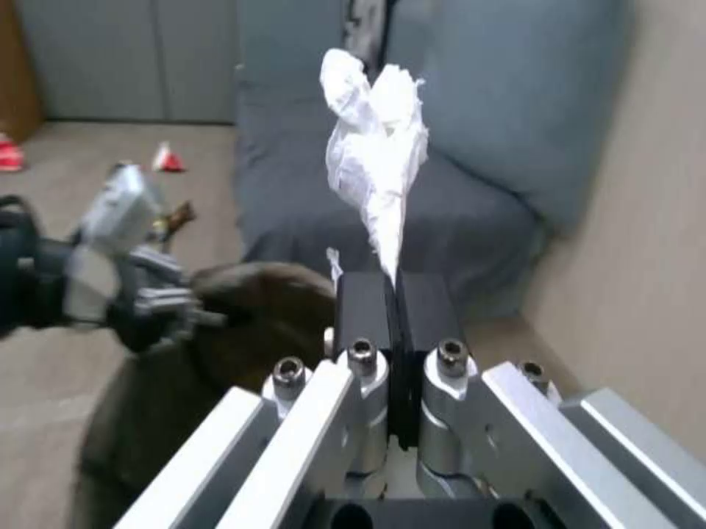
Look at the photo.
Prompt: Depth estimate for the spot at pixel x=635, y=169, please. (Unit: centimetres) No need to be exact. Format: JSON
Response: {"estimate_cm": 74}

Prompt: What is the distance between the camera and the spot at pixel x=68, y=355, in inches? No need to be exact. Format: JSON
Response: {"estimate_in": 31}

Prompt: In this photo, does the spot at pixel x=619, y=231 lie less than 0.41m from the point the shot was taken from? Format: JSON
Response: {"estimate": false}

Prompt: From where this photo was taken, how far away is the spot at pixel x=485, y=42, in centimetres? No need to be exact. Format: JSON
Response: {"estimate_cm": 94}

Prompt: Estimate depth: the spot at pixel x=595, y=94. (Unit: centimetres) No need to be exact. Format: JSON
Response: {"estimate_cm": 75}

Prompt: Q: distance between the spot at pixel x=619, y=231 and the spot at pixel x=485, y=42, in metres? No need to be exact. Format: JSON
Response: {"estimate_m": 0.48}

